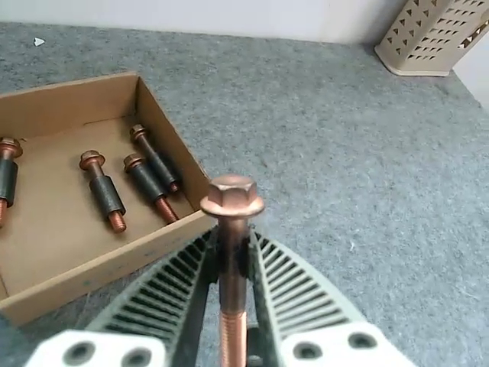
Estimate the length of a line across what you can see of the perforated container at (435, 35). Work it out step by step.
Real size ≈ 14.1 cm
Opposite edges: (383, 38), (480, 38)
Apparent size = 480 - 383 = 97 px
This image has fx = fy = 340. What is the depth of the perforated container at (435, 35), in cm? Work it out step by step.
Distance from the camera = focal length · real size / apparent size = 340 · 14.1 / 97 = 49.4 cm
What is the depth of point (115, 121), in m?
0.33
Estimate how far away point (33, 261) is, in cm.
24.8
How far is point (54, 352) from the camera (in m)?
0.07
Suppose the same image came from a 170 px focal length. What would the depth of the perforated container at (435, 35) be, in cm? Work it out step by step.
Distance from the camera = focal length · real size / apparent size = 170 · 14.1 / 97 = 24.7 cm
